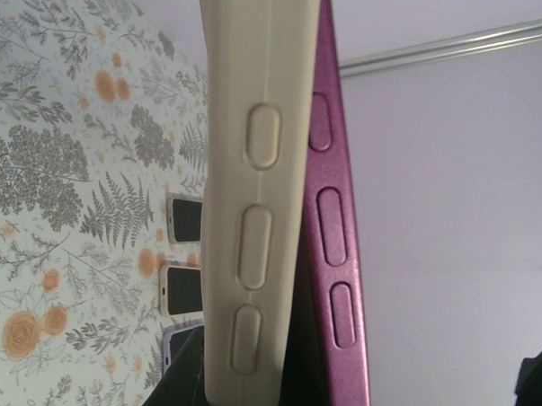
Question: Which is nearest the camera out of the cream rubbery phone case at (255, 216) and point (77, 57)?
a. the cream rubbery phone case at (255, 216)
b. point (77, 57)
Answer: a.

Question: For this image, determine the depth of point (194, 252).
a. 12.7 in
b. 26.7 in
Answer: b.

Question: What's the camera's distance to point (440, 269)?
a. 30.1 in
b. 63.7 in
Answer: a.

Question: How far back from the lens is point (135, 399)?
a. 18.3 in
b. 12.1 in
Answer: a.

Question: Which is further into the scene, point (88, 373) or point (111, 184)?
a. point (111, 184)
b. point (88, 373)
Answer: a.

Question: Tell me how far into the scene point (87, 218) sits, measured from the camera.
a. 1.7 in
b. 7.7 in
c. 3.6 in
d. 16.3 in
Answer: d.

